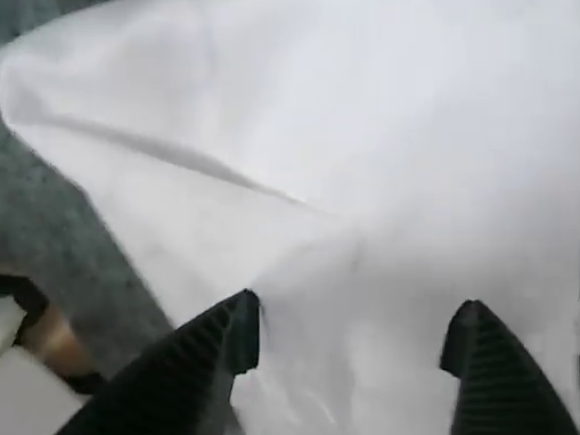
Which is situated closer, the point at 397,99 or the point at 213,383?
the point at 213,383

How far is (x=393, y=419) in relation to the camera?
198mm

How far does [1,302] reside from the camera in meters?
0.192

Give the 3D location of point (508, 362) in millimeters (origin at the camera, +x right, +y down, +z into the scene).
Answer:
(43, 28, 100)

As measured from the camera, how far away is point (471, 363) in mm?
100

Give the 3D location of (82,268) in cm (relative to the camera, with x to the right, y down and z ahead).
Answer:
(-7.7, 1.9, 19.2)

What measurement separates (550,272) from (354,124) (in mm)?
81

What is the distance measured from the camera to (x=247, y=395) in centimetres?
20.5

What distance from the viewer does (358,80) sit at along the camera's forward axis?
0.486 feet

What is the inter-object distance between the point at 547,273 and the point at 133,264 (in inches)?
5.60

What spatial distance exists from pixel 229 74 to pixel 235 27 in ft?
0.043

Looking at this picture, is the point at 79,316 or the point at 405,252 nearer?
the point at 405,252

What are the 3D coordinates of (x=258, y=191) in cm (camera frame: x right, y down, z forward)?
(-1.0, -0.8, 16.3)

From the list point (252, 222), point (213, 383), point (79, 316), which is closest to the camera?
point (213, 383)

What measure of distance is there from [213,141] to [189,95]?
0.051 feet

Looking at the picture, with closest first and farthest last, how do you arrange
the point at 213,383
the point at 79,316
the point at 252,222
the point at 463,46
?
1. the point at 213,383
2. the point at 463,46
3. the point at 252,222
4. the point at 79,316

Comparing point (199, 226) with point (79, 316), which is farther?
point (79, 316)

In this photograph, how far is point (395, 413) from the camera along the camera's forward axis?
0.197 meters

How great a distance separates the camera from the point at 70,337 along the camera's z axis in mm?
209

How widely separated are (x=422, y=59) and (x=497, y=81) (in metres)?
0.022

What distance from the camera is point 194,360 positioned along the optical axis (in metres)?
0.103

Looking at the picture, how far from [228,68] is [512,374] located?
0.108 metres

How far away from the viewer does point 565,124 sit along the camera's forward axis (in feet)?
0.484
